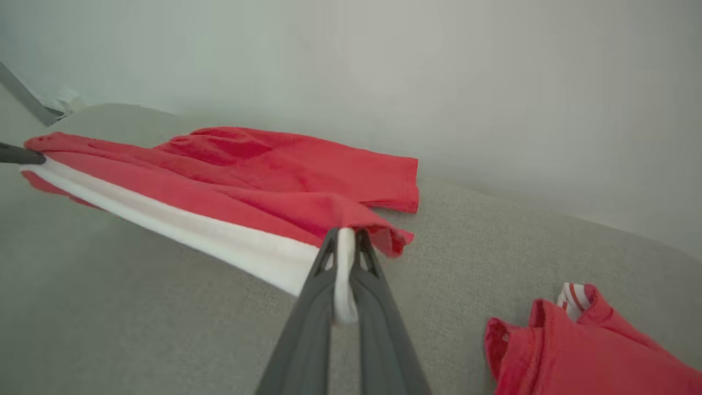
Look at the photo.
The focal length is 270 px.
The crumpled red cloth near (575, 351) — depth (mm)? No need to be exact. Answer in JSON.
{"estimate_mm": 191}
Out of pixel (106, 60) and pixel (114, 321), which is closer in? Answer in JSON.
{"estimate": "pixel (114, 321)"}
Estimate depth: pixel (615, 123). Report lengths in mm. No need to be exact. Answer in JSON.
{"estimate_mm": 354}
